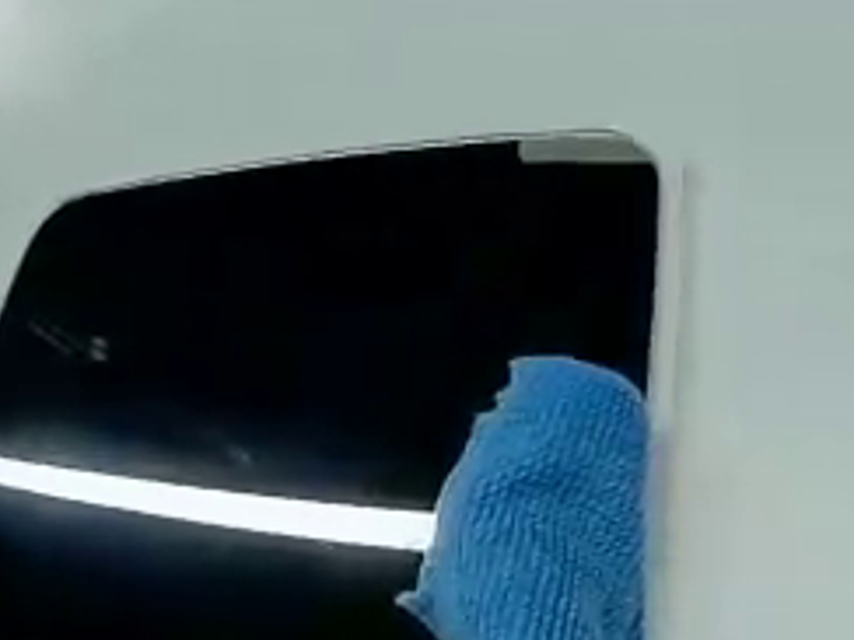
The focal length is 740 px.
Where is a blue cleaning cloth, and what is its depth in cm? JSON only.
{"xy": [530, 571], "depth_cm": 10.2}
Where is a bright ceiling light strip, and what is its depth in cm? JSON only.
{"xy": [267, 515], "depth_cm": 15.7}
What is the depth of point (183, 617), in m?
0.152
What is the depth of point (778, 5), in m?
0.192
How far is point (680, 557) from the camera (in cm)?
13.5
